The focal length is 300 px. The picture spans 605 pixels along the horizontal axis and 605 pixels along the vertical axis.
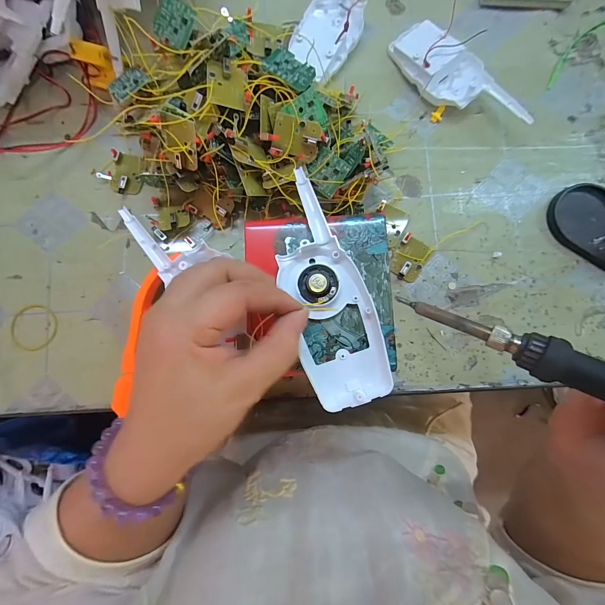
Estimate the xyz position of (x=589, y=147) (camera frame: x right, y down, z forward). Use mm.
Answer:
(306, -165, 322)

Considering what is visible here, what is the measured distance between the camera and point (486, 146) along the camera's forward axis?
32.5cm

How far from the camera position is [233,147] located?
0.831ft

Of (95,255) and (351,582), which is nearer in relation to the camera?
(351,582)

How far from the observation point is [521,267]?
1.014 ft

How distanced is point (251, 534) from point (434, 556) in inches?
4.64

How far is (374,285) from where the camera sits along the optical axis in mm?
220

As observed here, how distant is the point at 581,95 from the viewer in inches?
12.92

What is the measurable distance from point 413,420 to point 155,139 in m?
0.433

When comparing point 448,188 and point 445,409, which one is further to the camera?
point 445,409

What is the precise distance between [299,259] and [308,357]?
0.071m

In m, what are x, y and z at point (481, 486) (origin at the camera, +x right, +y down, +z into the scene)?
(0.256, 0.263, 0.433)

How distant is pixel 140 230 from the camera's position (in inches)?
9.63

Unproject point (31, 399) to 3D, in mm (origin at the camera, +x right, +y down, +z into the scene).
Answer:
(-278, 100, 310)

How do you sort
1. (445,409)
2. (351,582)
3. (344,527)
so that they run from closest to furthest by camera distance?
(351,582) < (344,527) < (445,409)

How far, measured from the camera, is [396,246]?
0.313m

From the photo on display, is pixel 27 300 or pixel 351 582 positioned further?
pixel 27 300

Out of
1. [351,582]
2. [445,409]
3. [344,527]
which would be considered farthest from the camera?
[445,409]

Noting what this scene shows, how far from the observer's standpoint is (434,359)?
30.1 cm

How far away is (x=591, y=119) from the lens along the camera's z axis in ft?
1.060

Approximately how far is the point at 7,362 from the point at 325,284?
0.352 m

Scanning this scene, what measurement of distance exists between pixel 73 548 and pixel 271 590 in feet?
0.433

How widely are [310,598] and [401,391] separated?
0.593 feet
